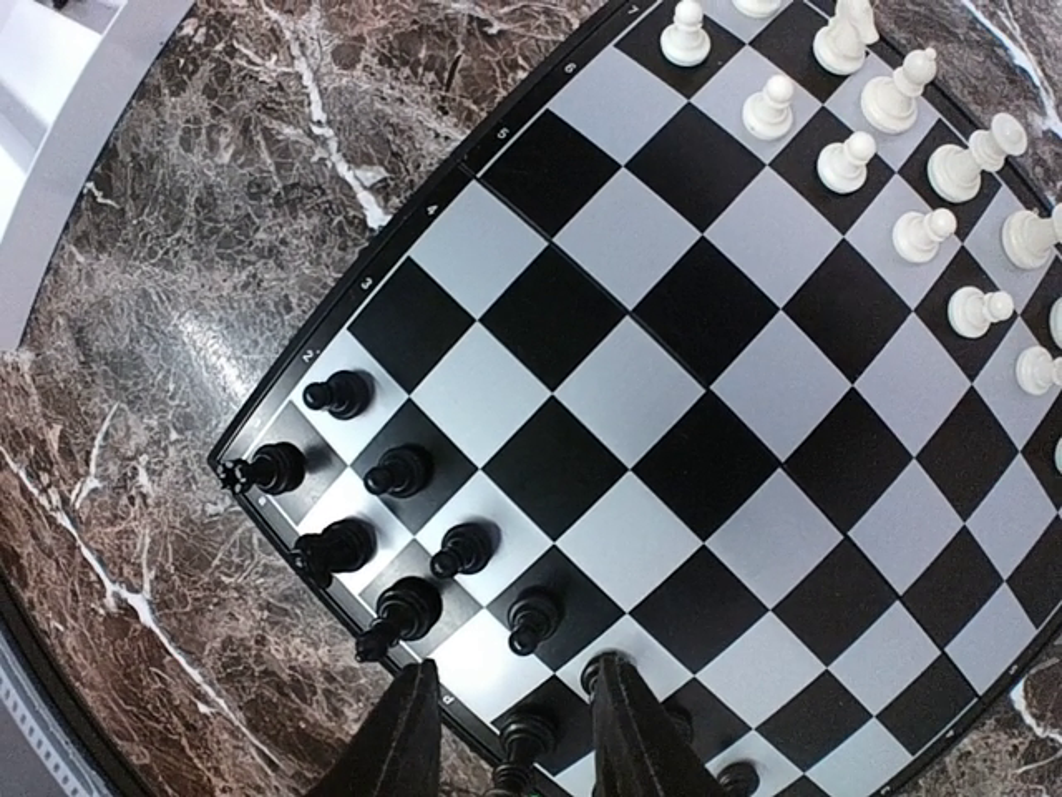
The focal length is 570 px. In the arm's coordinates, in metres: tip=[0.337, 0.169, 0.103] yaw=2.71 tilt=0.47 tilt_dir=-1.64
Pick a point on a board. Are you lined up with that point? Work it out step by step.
Board: at (669, 364)
Going straight down, the gripper lands at: (561, 569)
Gap right in the image ≈ 0.031 m
Gap up in the image ≈ 0.062 m
Image right, in the arm's axes = (cos(yaw), sin(yaw)) = (cos(2.71), sin(2.71)) = (-0.908, 0.418)
Image up, in the arm's axes = (-sin(yaw), cos(yaw)) = (-0.418, -0.908)
Move = gap right · image right + gap up · image up = 0.031 · (-0.908, 0.418) + 0.062 · (-0.418, -0.908) = (-0.054, -0.043) m
Target = tip + move = (0.337, 0.169) + (-0.054, -0.043) = (0.283, 0.126) m
Length of the move = √((-0.054)² + (-0.043)²) = 0.069 m
Lined up (within 0.02 m)? 0.069 ≥ 0.02, so no
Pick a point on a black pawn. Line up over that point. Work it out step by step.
Black pawn: at (344, 394)
Going straight down, the gripper lands at: (561, 569)
Gap right in the image ≈ -0.065 m
Gap up in the image ≈ 0.054 m
Image right, in the arm's axes = (cos(yaw), sin(yaw)) = (cos(2.71), sin(2.71)) = (-0.908, 0.418)
Image up, in the arm's axes = (-sin(yaw), cos(yaw)) = (-0.418, -0.908)
Move = gap right · image right + gap up · image up = -0.065 · (-0.908, 0.418) + 0.054 · (-0.418, -0.908) = (0.036, -0.076) m
Target = tip + move = (0.337, 0.169) + (0.036, -0.076) = (0.373, 0.093) m
Length of the move = √(0.036² + (-0.076)²) = 0.084 m
Lined up before moving (within 0.02 m)? 0.084 ≥ 0.02, so no
